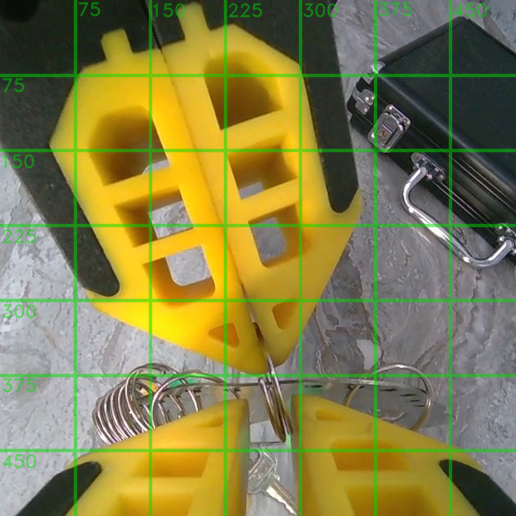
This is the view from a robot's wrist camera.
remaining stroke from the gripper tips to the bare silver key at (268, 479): 4 inches
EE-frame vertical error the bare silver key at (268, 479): down: 6 inches
